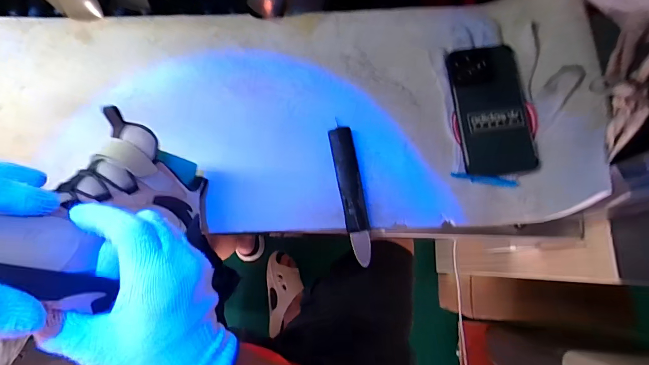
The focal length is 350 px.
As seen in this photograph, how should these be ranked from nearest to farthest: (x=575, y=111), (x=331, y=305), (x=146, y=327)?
(x=146, y=327) → (x=575, y=111) → (x=331, y=305)

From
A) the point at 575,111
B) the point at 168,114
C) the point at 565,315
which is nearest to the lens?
the point at 575,111

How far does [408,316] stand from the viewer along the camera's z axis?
1.911 ft

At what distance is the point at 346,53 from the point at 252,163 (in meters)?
0.195

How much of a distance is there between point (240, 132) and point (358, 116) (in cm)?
15.5

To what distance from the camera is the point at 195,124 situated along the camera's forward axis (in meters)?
0.454

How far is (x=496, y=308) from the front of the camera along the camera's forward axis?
0.851m

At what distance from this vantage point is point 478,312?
0.856 meters

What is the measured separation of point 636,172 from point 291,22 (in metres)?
0.450

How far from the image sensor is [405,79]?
0.456 metres

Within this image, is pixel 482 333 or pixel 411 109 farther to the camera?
pixel 482 333

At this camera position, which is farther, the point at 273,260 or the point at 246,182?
the point at 273,260

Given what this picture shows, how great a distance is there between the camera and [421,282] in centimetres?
110.8

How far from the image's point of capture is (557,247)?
469mm

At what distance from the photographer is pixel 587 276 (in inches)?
17.19

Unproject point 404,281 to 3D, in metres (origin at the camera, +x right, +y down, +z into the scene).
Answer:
(0.141, 0.174, 0.614)

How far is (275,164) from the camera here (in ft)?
1.455

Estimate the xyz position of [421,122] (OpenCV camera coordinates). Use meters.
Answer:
(0.123, -0.076, 0.443)

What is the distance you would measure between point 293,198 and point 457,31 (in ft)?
0.993

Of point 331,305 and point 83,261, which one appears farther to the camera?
point 331,305

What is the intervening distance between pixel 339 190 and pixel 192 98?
23.4 centimetres

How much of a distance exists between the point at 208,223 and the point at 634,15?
428mm

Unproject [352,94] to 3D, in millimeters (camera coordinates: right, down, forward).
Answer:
(37, -115, 457)
